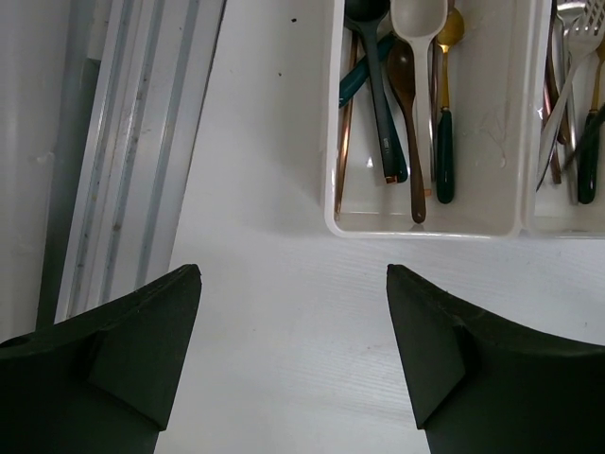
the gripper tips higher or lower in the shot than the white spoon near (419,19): lower
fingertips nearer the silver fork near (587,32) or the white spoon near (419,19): white spoon
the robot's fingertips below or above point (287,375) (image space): above
